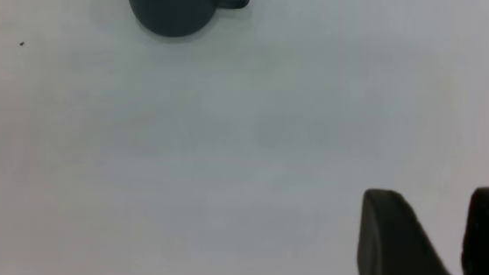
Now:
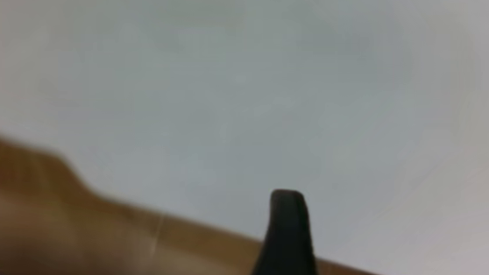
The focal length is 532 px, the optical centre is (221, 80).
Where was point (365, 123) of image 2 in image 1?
[356, 163]
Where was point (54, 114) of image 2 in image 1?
[33, 240]
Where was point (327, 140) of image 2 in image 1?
[323, 191]
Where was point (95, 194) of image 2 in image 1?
out of view
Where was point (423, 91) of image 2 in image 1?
[403, 118]
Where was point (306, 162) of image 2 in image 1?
[308, 220]
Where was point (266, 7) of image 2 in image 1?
[226, 76]
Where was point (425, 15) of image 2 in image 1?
[380, 46]
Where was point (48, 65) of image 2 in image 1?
[18, 190]
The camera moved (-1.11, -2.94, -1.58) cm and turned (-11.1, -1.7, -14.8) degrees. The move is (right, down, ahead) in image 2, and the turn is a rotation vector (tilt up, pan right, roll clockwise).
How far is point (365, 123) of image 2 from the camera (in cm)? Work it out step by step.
In image 1: (356, 163)
Lens distortion: small
Corrected for the turn = (356, 163) rotated by (11.1, 1.7, 14.8) degrees = (358, 94)
Disparity in y = 94 - 123 = -29 px
Pixels from centre = 94 - 80 = 14 px
Depth = (focal length * move down - pixels from centre * move ahead) / disparity = (532 * (-2.94) - 14 * (-1.58)) / (-29) = (-1564.08 - (-22.12)) / (-29) = -1541.96 / (-29) = 53.2 cm
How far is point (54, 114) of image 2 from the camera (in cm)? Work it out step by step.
In image 1: (33, 240)
Lens distortion: small
Corrected for the turn = (33, 240) rotated by (11.1, 1.7, 14.8) degrees = (35, 84)
Disparity in y = 84 - 114 = -30 px
Pixels from centre = 84 - 80 = 4 px
Depth = (focal length * move down - pixels from centre * move ahead) / disparity = (532 * (-2.94) - 4 * (-1.58)) / (-30) = (-1564.08 - (-6.32)) / (-30) = -1557.76 / (-30) = 51.9 cm
